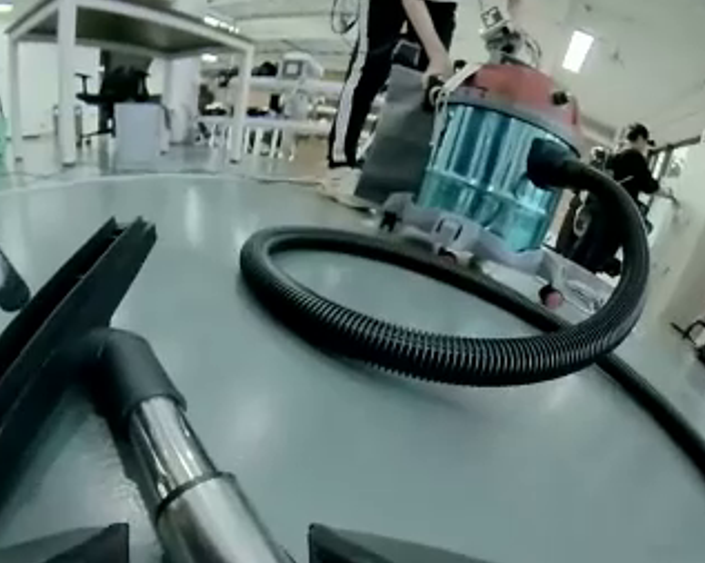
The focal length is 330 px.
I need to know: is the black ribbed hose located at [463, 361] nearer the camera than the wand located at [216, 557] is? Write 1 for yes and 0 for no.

0

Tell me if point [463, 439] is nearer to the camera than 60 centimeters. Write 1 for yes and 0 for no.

1

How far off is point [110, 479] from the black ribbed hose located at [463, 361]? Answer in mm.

254

